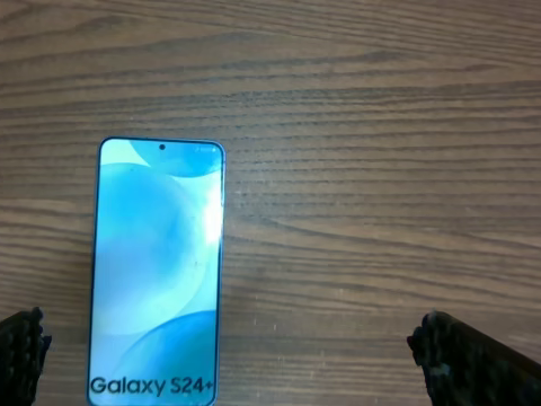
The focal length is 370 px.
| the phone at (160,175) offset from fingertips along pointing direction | 5.2 inches. |
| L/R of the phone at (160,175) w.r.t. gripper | Left. |
